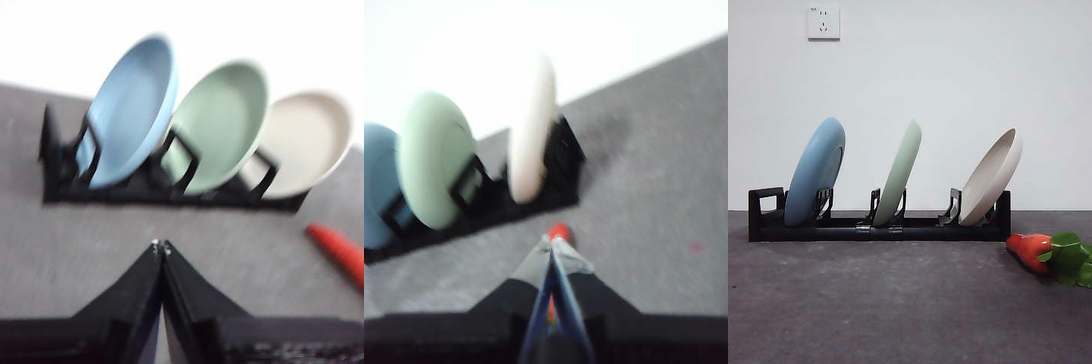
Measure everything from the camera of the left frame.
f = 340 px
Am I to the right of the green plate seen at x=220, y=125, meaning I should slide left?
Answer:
no
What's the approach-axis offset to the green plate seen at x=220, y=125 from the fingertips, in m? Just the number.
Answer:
0.384
